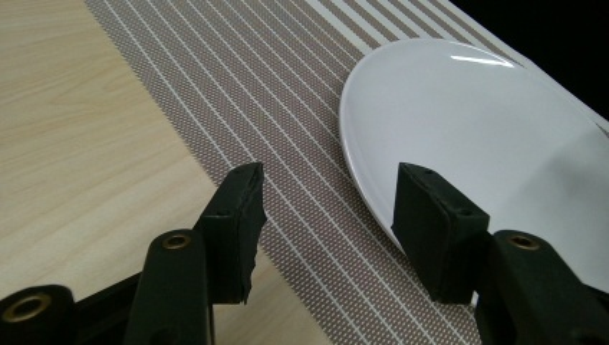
Prompt: What is the distance between the camera and the striped placemat at column 287, row 86, in cm? A rough figure will do. Answer in a sentence.
Response: The depth is 21 cm.

Prompt: Estimate depth: the point at column 128, row 68. In cm, please. A rough figure will do. Tell me briefly.
Response: Looks like 19 cm.

Prompt: Is the point at column 341, row 120 in excess of 7.5 cm from the lens?
Response: yep

Prompt: what depth is the point at column 501, row 43 at
In cm, please. A rough figure will do. Tell me briefly.
Response: Roughly 30 cm.

Prompt: Given 6 cm, is the point at column 6, row 147 nearer the camera than that?
Response: nope

Prompt: i need the depth for the point at column 405, row 140
In cm, please. A rough figure will do. Answer in a sentence.
Response: I'd estimate 20 cm.

Prompt: Which one is closer to the lens, the point at column 305, row 312 or the point at column 242, row 145, in this image? Tell me briefly.
Response: Going with the point at column 305, row 312.

Prompt: Between the point at column 341, row 120 and the striped placemat at column 287, row 86, what's the distance, in cm? A rough figure will do. Tell me briefly.
Response: Close to 5 cm.

